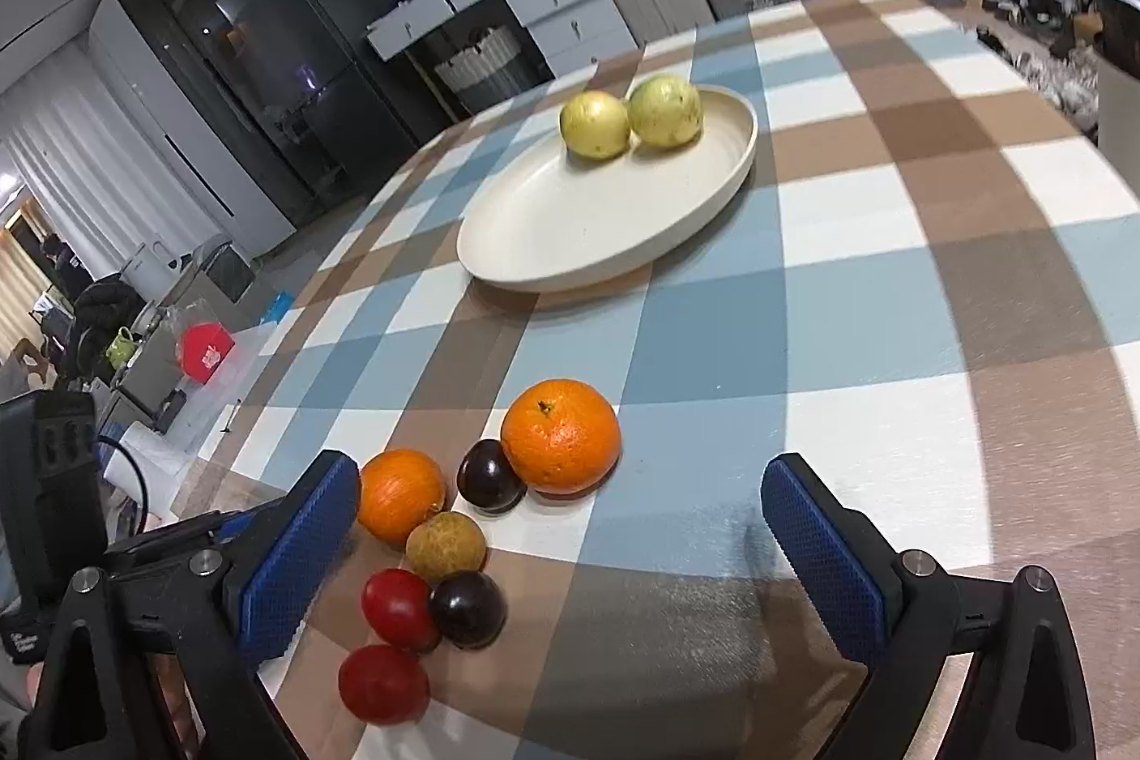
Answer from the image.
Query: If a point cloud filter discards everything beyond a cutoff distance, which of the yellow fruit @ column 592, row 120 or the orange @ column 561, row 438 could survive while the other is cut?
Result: the orange
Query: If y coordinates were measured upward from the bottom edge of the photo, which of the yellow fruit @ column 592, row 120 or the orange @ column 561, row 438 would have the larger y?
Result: the yellow fruit
